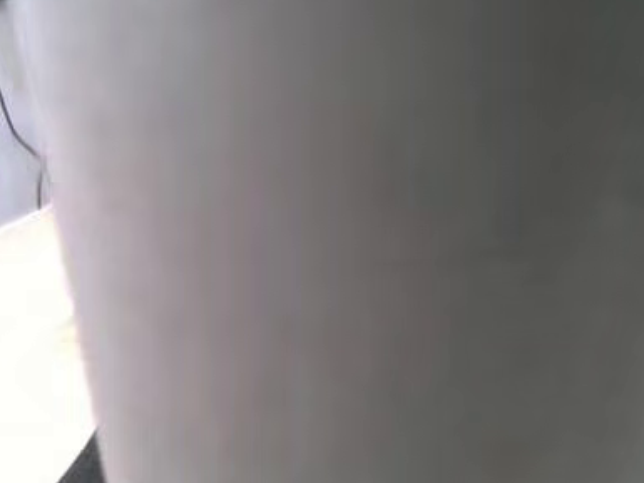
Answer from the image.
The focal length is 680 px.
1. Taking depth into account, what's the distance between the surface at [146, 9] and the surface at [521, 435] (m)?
0.042 meters
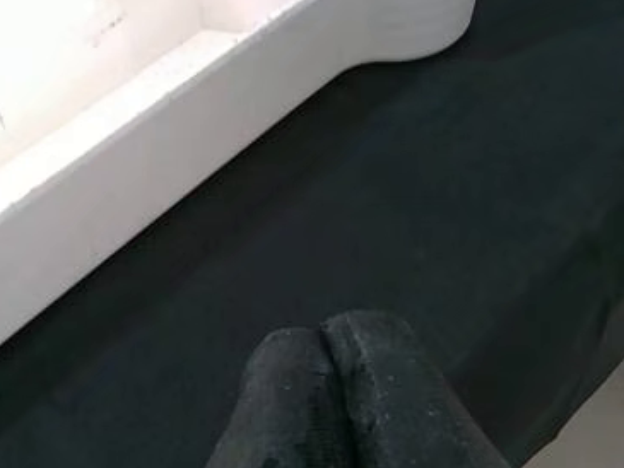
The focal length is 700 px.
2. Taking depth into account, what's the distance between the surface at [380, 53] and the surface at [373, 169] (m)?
0.049 meters
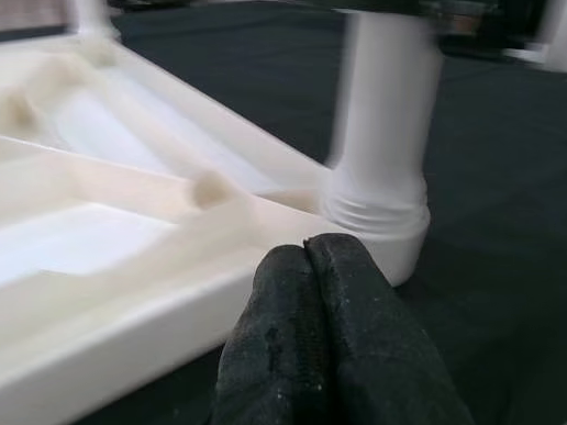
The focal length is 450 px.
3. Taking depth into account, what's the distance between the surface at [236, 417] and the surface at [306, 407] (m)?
0.009 meters
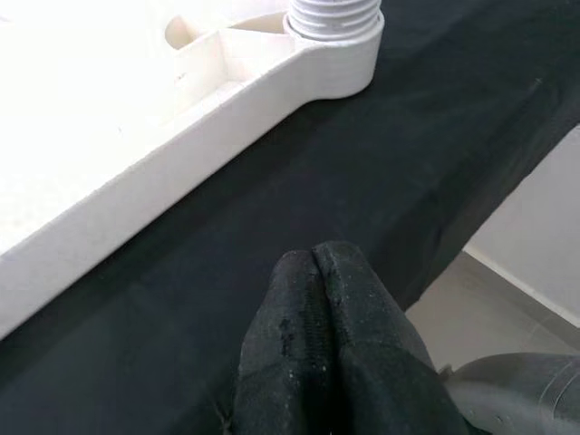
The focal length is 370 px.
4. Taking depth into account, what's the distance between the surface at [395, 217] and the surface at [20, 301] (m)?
0.195 meters
